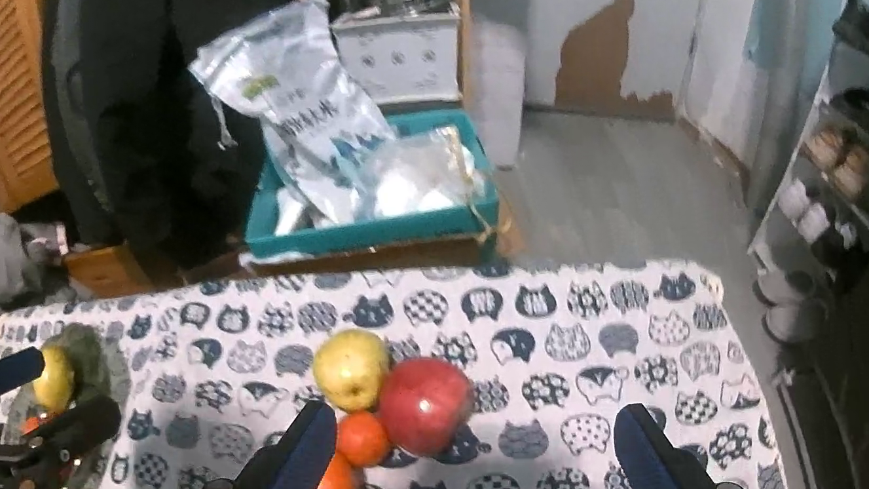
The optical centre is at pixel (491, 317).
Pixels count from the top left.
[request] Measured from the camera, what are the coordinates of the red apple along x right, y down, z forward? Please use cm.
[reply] -3.4, 6.5, 26.9
